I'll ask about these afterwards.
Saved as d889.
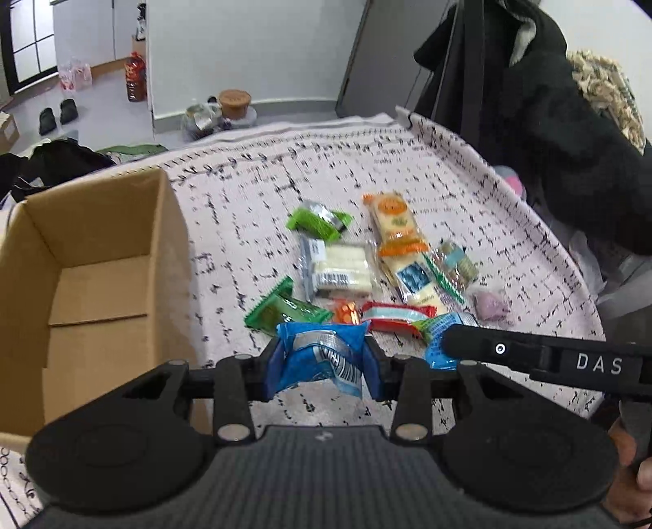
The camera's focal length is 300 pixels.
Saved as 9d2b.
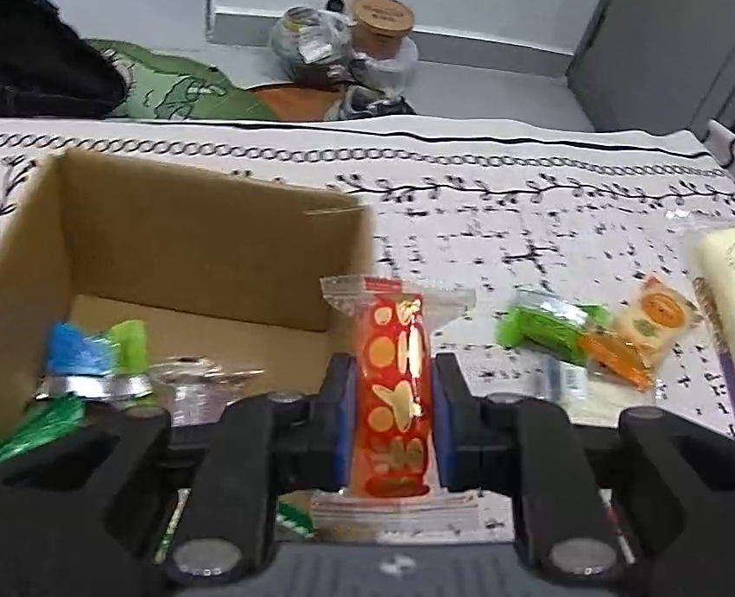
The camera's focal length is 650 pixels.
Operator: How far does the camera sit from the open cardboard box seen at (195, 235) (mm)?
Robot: Its depth is about 301 millimetres.
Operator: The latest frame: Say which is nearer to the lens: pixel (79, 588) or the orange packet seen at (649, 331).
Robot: Pixel (79, 588) is closest.
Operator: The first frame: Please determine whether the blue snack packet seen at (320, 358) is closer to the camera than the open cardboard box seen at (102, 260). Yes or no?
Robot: yes
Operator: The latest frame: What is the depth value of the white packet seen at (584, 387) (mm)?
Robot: Somewhere near 329 millimetres.
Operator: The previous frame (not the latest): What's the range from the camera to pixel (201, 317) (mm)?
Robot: Around 248 millimetres.
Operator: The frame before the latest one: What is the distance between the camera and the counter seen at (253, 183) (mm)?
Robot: That's 348 millimetres.
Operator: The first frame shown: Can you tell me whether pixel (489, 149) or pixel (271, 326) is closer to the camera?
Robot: Pixel (271, 326) is closer.
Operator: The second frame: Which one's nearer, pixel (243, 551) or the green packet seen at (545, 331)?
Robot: Pixel (243, 551) is closest.
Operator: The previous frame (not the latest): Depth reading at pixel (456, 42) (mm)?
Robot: Roughly 389 millimetres from the viewpoint.
